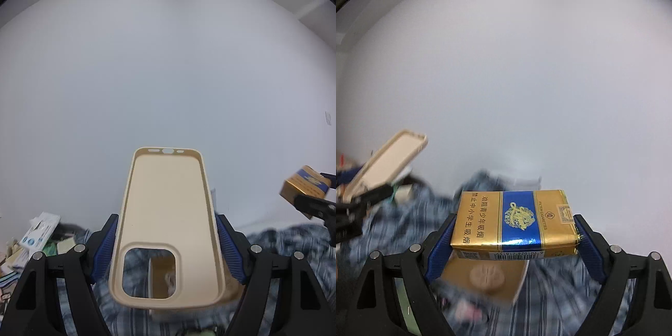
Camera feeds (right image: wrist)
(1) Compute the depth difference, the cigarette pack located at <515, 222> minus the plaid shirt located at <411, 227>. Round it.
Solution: -0.31 meters
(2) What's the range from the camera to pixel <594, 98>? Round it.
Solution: 0.42 meters
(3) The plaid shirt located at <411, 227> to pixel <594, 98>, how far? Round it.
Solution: 0.72 meters
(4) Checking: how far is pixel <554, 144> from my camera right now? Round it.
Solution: 0.50 meters
